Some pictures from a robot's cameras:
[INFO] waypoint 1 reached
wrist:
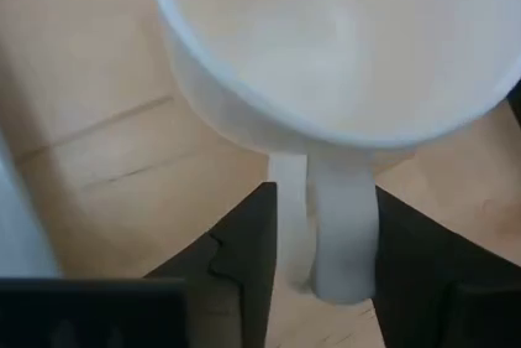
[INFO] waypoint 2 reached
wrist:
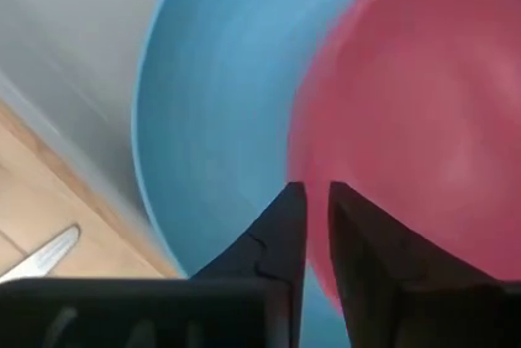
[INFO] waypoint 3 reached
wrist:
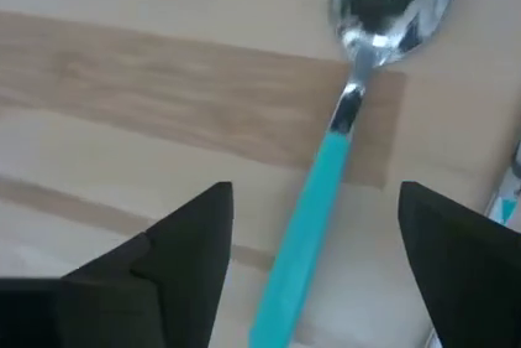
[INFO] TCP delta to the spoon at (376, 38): Right 0.024 metres, up 0.036 metres, forward 0.045 metres.
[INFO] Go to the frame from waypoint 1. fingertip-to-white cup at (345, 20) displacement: Right 0.012 metres, up 0.042 metres, forward 0.046 metres.
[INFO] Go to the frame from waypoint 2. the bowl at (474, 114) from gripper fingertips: 0.115 metres.
